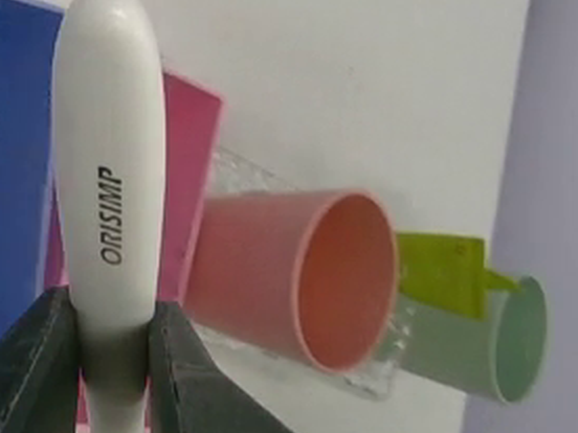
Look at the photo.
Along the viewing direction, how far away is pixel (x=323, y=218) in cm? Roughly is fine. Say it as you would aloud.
forty-three centimetres
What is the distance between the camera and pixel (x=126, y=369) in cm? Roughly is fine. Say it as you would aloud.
thirteen centimetres
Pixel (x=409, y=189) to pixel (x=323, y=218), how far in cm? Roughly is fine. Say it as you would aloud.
twenty-eight centimetres
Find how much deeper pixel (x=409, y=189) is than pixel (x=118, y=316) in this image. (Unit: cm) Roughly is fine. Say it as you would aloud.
fifty-seven centimetres
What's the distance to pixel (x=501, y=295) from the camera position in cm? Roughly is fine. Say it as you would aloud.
fifty-four centimetres
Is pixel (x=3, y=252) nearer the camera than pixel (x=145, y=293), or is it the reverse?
pixel (x=145, y=293)
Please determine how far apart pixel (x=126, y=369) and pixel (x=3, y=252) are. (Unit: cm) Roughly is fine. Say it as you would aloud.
twenty-three centimetres
